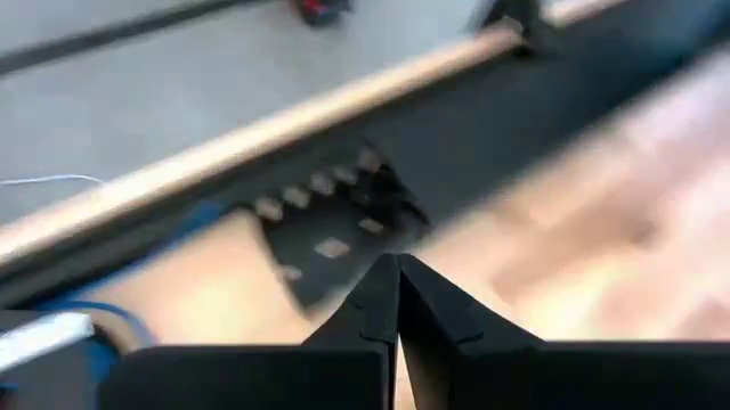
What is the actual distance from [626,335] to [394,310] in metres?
0.196

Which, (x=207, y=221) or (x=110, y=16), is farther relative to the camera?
(x=110, y=16)

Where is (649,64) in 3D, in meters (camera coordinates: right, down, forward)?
(0.214, -0.110, 0.278)

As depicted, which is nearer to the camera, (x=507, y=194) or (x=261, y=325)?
(x=261, y=325)

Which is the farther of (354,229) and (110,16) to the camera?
(110,16)

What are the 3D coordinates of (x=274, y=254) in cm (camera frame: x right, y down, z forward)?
(-4.6, 2.3, 18.3)

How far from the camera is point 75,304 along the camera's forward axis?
160 millimetres

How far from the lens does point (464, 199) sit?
21.1 centimetres

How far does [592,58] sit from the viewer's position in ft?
0.883

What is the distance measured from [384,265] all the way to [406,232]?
0.105 m

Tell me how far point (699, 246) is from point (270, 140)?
0.272 meters

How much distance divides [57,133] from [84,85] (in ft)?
0.505

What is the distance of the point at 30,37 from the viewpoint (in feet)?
3.300

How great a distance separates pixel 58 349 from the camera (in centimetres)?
13.5

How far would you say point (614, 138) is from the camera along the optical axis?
253mm

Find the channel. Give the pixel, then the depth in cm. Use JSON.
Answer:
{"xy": [331, 228], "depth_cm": 19.2}

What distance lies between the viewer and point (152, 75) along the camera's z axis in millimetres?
1022

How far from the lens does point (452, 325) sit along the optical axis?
0.212 feet
